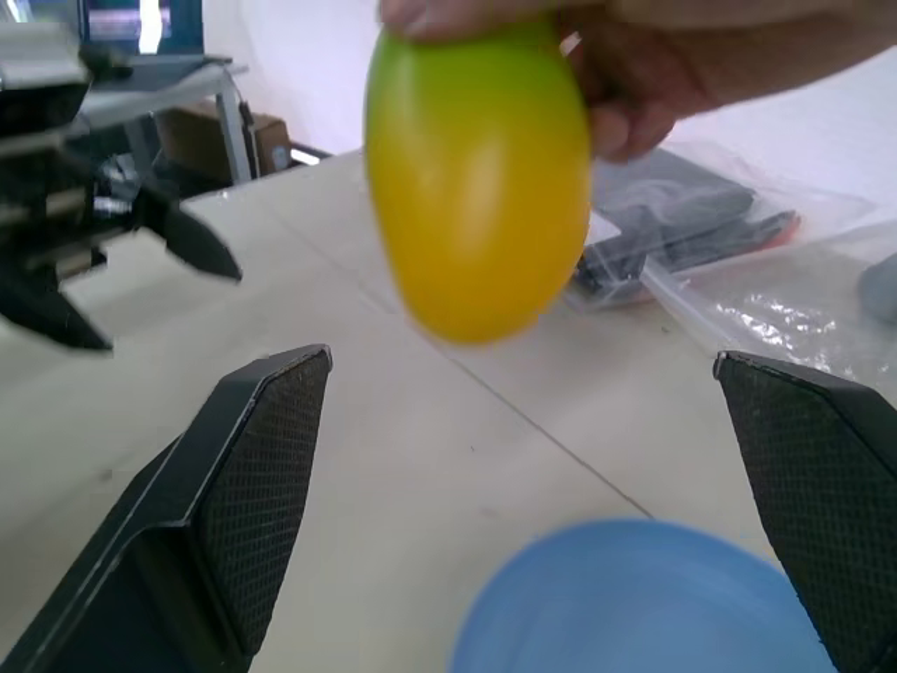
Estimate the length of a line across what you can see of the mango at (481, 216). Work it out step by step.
Actual size: about 6.8 cm
Edge pixels: (470, 40), (489, 340)
Apparent size = sqrt((489 - 470)^2 + (340 - 40)^2) = 301 px
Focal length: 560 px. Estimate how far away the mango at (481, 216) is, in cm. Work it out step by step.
Distance = focal length * actual size / apparent size = 560 * 6.8 / 301 = 12.7 cm
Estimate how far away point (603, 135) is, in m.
0.146
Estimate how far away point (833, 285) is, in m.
0.442
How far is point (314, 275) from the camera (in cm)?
53.6
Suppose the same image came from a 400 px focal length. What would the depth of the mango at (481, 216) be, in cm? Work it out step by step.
Distance = focal length * actual size / apparent size = 400 * 6.8 / 301 = 9.0 cm
